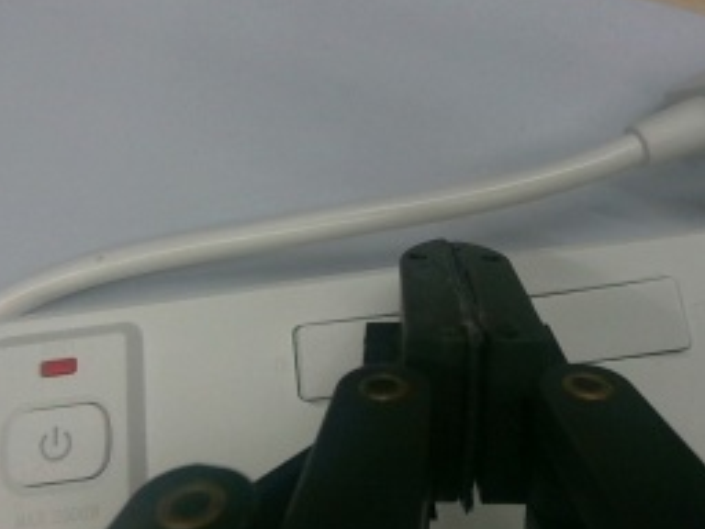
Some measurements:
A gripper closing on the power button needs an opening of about 1.3cm.
